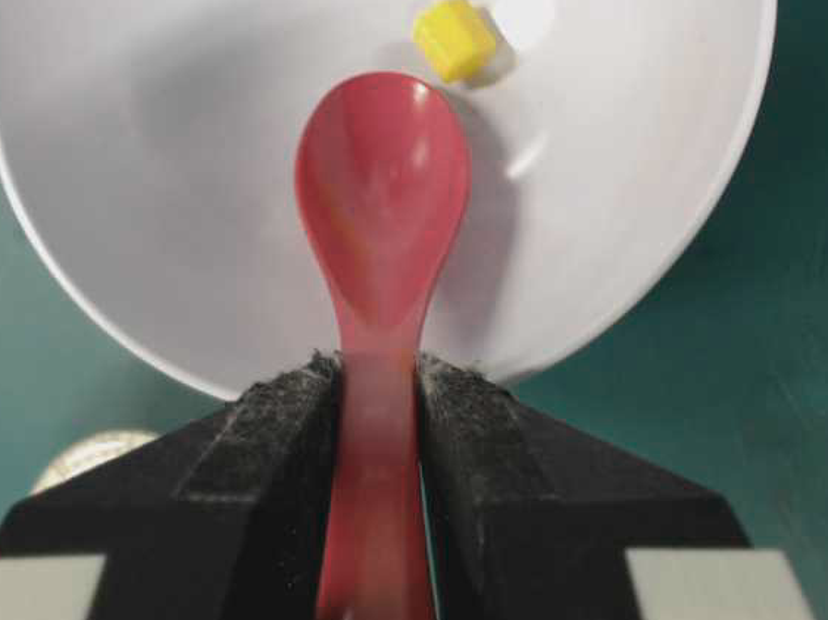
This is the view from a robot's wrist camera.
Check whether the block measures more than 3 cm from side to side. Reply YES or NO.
NO
